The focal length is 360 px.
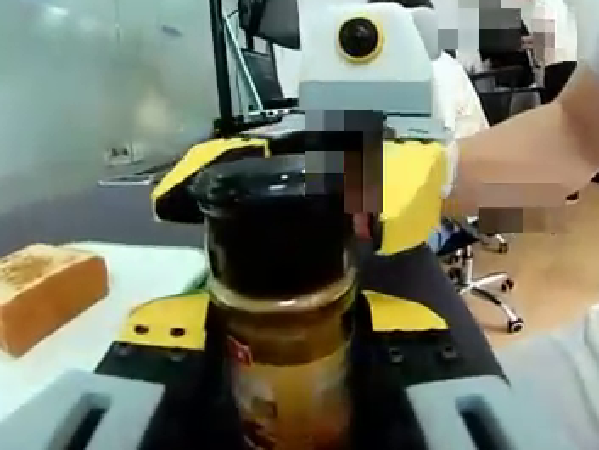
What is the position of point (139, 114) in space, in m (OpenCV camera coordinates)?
(-0.554, -0.364, 1.108)

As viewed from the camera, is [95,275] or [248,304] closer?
[248,304]

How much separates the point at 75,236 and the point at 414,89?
0.423m

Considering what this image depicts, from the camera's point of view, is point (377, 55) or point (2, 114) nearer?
point (377, 55)

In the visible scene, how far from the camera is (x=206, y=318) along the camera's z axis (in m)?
0.095

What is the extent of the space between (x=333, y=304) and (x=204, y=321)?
0.115ft

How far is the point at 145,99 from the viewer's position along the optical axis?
1138 millimetres

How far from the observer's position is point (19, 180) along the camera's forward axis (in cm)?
60.3

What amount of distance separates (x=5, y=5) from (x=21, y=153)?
340mm

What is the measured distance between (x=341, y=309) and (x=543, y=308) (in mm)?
1550

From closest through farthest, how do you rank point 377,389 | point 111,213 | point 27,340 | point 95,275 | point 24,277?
point 377,389 → point 27,340 → point 24,277 → point 95,275 → point 111,213

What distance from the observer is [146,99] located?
1.147 m

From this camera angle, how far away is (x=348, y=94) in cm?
18.0

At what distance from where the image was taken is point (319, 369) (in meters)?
0.090

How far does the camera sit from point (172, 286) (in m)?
0.253

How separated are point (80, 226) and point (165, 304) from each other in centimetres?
42.9

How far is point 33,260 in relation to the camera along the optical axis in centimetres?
21.1

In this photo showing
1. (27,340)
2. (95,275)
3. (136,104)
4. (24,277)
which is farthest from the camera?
(136,104)

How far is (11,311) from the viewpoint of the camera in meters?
0.152

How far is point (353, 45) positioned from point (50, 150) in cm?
81.8

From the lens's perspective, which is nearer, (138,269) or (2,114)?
(138,269)

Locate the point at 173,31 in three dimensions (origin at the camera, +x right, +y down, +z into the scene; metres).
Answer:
(-0.551, -0.826, 1.323)

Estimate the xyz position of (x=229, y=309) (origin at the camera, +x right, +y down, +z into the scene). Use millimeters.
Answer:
(-16, 21, 85)
